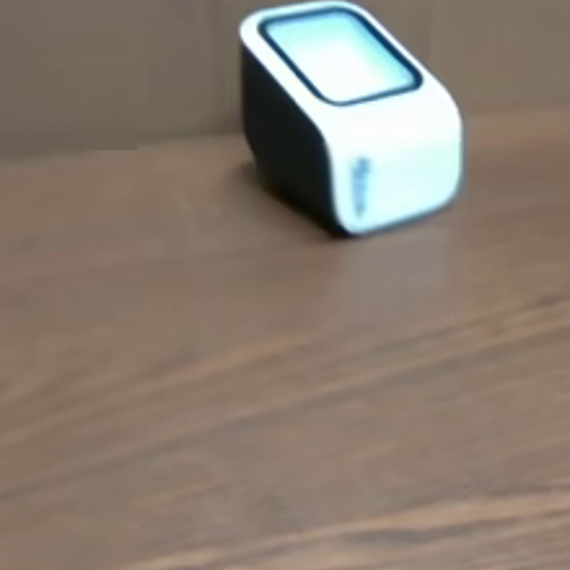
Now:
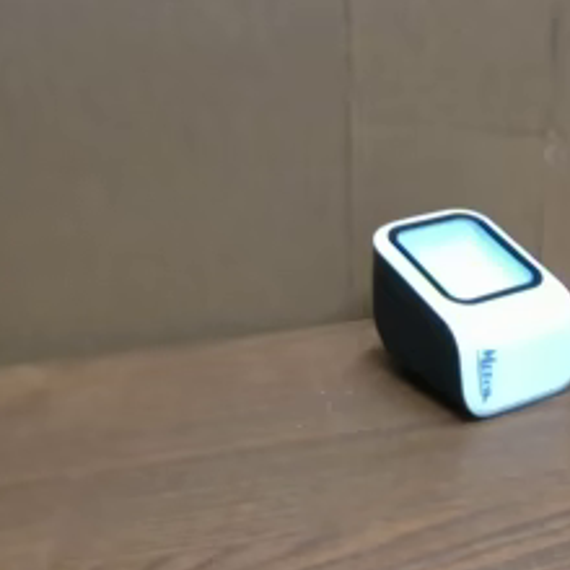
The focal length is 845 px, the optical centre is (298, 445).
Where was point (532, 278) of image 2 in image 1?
[412, 80]
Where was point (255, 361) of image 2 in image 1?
[112, 175]
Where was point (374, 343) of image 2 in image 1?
[244, 158]
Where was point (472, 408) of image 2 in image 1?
[345, 223]
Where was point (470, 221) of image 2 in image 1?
[348, 15]
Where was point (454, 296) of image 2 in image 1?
[328, 98]
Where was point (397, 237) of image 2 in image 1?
[267, 29]
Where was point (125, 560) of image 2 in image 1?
out of view
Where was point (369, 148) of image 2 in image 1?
out of view
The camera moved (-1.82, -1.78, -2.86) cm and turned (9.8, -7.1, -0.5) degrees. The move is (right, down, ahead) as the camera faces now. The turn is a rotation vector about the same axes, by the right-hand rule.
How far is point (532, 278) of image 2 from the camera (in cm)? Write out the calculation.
In image 1: (412, 80)
Lens distortion: small
With the camera's turn undone = (412, 80) rotated by (-9.8, 7.1, 0.5) degrees = (514, 236)
Parallax in y = 236 − 278 = -42 px
Pixels from centre = 236 − 445 = -209 px
Depth = (focal length × move down − pixels from centre × move ahead) / parallax = (845 × (-1.78) − (-209) × (-2.86)) / (-42) = (-1504.1 − 597.74) / (-42) = -2101.84 / (-42) = 50.0 cm
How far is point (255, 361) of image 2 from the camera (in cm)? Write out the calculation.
In image 1: (112, 175)
Lens distortion: small
With the camera's turn undone = (112, 175) rotated by (-9.8, 7.1, 0.5) degrees = (226, 330)
Parallax in y = 330 − 361 = -31 px
Pixels from centre = 330 − 445 = -115 px
Depth = (focal length × move down − pixels from centre × move ahead) / parallax = (845 × (-1.78) − (-115) × (-2.86)) / (-31) = (-1504.1 − 328.9) / (-31) = -1833 / (-31) = 59.1 cm
